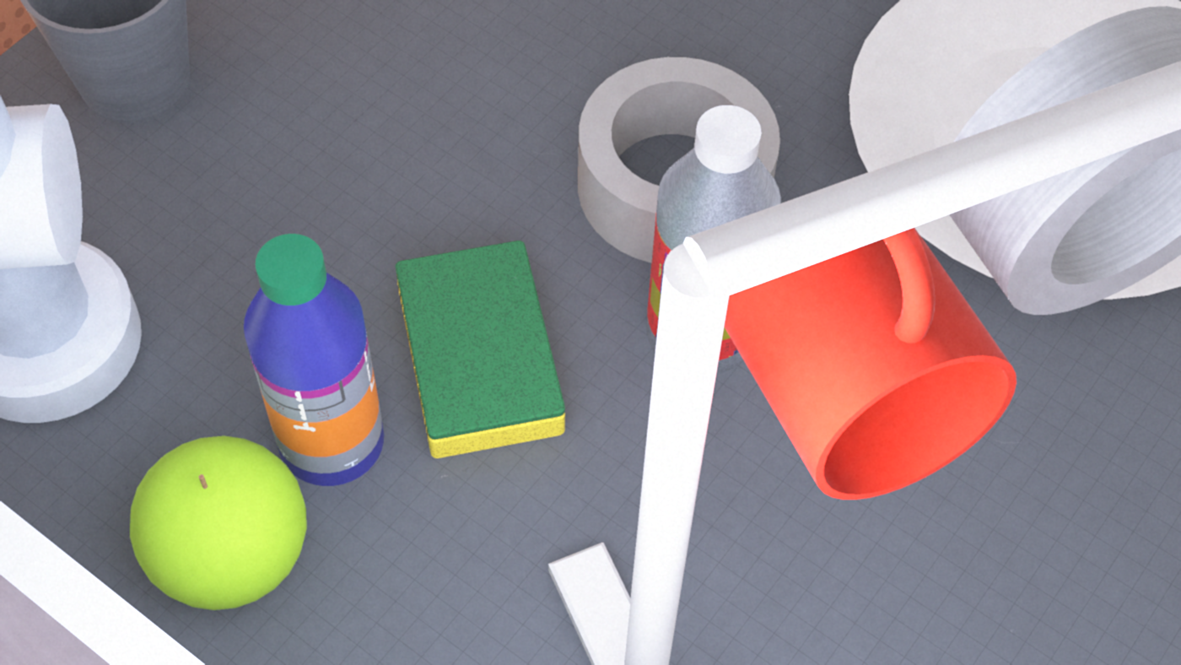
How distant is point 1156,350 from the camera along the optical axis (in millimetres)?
934

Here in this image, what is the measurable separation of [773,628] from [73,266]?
15.76 inches

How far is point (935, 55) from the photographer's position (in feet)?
3.378

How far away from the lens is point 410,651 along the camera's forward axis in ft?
2.737

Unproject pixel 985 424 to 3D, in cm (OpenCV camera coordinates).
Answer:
(13.8, 3.2, 59.3)

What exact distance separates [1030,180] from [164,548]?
0.452 m

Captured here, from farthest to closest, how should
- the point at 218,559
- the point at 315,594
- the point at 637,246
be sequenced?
the point at 637,246 > the point at 315,594 > the point at 218,559

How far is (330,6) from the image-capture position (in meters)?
1.054

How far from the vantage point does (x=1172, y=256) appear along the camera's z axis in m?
0.650

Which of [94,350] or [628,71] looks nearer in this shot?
[94,350]

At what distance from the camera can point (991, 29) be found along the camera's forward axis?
1.042 metres

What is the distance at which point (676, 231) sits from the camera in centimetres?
82.1

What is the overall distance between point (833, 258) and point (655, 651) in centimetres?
24.3

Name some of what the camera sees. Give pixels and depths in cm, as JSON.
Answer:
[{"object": "mug", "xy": [865, 351], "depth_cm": 54.9}]

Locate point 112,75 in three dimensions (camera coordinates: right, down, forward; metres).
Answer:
(-0.269, -0.145, 0.955)

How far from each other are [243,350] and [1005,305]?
0.422 meters

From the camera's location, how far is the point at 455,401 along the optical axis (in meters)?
0.877

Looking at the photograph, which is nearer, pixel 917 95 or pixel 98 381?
pixel 98 381
